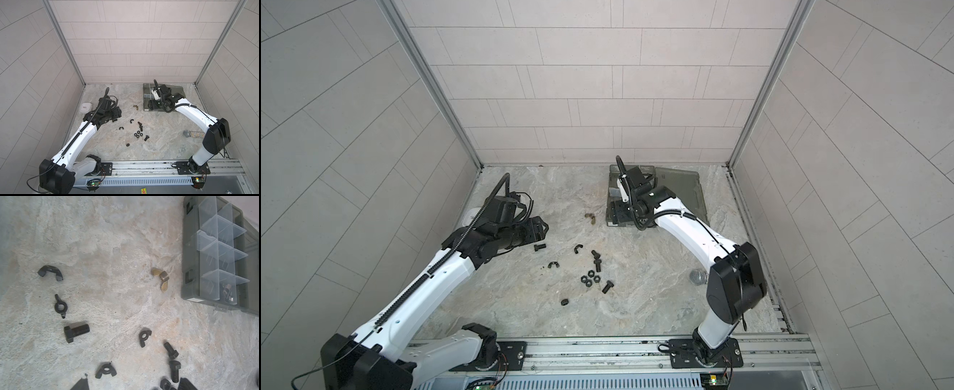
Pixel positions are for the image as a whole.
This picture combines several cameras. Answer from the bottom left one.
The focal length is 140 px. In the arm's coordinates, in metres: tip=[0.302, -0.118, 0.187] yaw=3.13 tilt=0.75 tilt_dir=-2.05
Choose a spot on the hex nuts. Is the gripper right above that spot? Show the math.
Hex nuts: pixel (166, 384)
Going straight down, the gripper lands at: (95, 353)
Offset right in the picture ≈ 0.152 m
Offset up in the picture ≈ -0.068 m
Picture right, in the arm's axes = (cos(yaw), sin(yaw)) = (cos(3.13), sin(3.13)) = (-1.000, 0.012)
Picture up, in the arm's axes = (-sin(yaw), cos(yaw)) = (-0.012, -1.000)
Move = offset right × picture right + offset up × picture up = 0.152 × (-1.000, 0.012) + (-0.068) × (-0.012, -1.000) = (-0.151, 0.070) m
New position = tip + move = (0.302, -0.118) + (-0.151, 0.070) = (0.151, -0.048) m
Distance to move = √((-0.151)² + 0.070²) = 0.166 m
Lined up (within 0.02 m)? 0.166 ≥ 0.02, so no
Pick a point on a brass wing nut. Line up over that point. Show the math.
Brass wing nut: pixel (164, 276)
Going straight down, the gripper lands at: (95, 353)
Offset right in the picture ≈ 0.146 m
Offset up in the picture ≈ 0.156 m
Picture right, in the arm's axes = (cos(yaw), sin(yaw)) = (cos(3.13), sin(3.13)) = (-1.000, 0.012)
Picture up, in the arm's axes = (-sin(yaw), cos(yaw)) = (-0.012, -1.000)
Move = offset right × picture right + offset up × picture up = 0.146 × (-1.000, 0.012) + 0.156 × (-0.012, -1.000) = (-0.148, -0.154) m
New position = tip + move = (0.302, -0.118) + (-0.148, -0.154) = (0.154, -0.272) m
Distance to move = √((-0.148)² + (-0.154)²) = 0.214 m
Lined up before the move (within 0.02 m)? 0.214 ≥ 0.02, so no
